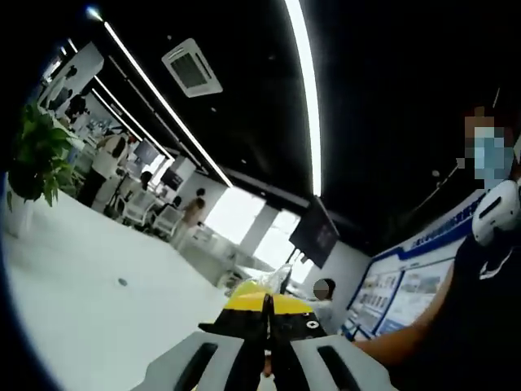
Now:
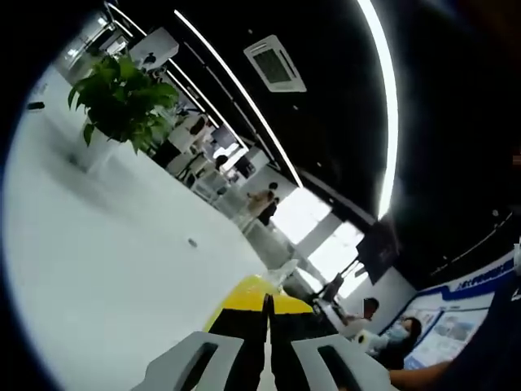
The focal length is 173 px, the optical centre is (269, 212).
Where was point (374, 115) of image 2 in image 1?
[293, 103]
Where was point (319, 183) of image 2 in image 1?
[248, 179]
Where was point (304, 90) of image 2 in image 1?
[221, 90]
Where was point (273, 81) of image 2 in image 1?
[189, 86]
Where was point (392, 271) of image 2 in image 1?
[341, 245]
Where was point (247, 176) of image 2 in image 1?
[175, 188]
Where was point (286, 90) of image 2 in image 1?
[203, 93]
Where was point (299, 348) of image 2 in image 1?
on the gripper
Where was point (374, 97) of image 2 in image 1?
[292, 86]
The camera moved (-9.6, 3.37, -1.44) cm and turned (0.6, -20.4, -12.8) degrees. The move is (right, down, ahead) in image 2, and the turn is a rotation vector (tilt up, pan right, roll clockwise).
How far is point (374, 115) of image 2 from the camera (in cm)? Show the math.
Same point in image 1: (293, 103)
Lens distortion: too large to triangulate
Depth by eye ≈ 160.3 cm
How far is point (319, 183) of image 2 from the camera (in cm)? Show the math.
Same point in image 1: (248, 179)
Lens distortion: small
With the camera's turn undone = (248, 179) rotated by (-0.6, 20.4, 12.8) degrees = (318, 183)
Parallax in x = 318 − 319 = -1 px, too small to triangulate
Depth by eye ≈ 480.9 cm
